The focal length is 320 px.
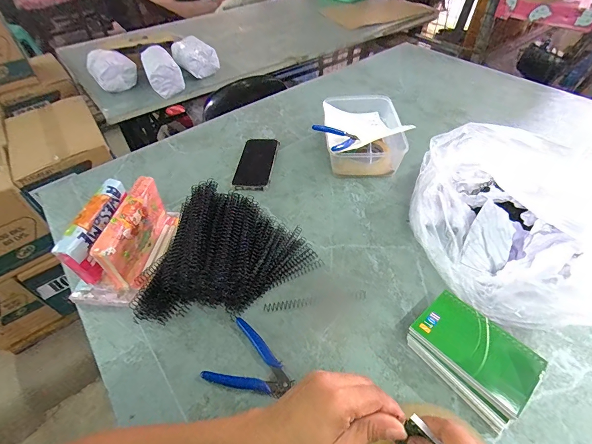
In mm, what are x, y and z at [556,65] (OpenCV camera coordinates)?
(1081, -651, 1335)

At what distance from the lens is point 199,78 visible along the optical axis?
55.38 inches

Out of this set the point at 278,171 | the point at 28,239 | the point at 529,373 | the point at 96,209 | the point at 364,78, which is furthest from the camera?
the point at 28,239

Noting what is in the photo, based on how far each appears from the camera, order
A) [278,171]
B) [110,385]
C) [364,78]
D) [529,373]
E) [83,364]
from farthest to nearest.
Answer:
[83,364] > [364,78] > [278,171] > [110,385] > [529,373]

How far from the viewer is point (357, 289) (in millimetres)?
496

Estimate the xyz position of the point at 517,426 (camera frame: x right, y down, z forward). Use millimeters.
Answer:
(251, 232, 364)

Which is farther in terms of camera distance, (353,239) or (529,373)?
(353,239)

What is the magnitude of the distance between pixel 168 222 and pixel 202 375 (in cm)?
29.0

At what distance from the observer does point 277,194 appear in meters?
0.65

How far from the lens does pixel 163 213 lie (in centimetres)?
57.8

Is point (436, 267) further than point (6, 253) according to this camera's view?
No

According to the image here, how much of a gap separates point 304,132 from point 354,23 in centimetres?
161.4

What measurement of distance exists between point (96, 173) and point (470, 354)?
80.3 centimetres

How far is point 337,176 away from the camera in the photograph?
683mm

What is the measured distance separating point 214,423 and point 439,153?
0.50 meters

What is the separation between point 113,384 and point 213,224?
0.814ft

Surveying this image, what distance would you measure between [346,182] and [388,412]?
18.82 inches

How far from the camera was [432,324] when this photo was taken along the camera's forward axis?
0.41 metres

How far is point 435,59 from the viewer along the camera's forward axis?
1136 mm

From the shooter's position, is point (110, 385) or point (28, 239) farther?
point (28, 239)

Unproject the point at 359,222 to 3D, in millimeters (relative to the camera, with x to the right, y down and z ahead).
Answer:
(116, 1, 591)

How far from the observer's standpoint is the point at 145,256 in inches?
21.07

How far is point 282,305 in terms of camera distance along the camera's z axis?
48.2 centimetres
